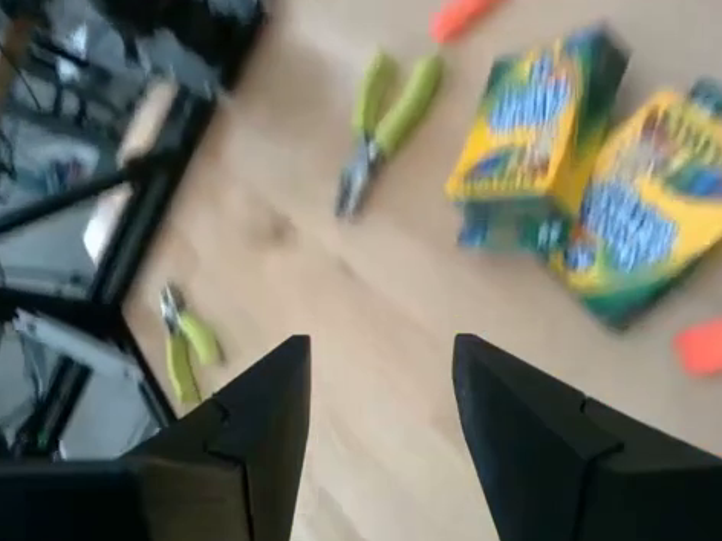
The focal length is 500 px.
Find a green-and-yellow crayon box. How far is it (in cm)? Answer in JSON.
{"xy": [690, 181], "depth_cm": 22.4}
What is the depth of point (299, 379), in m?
0.087
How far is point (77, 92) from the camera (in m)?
2.629
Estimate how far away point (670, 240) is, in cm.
22.5
